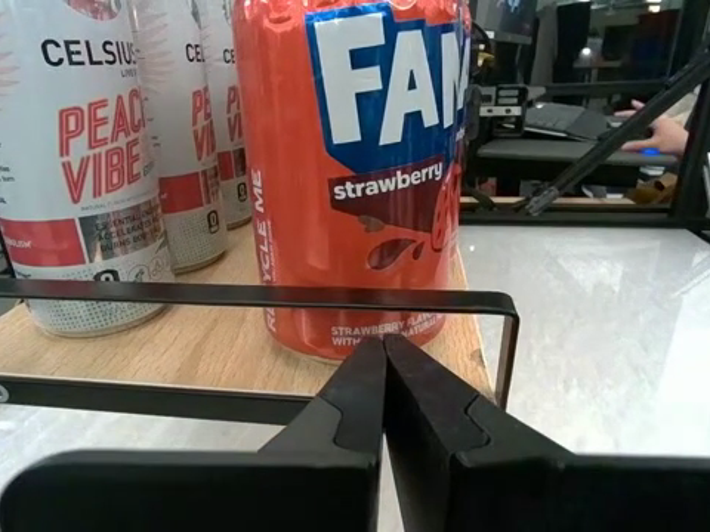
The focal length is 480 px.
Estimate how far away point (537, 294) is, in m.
0.51
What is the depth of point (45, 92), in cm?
14.4
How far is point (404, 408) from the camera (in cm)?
8.0
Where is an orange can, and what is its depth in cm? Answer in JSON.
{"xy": [352, 65], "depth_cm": 11.4}
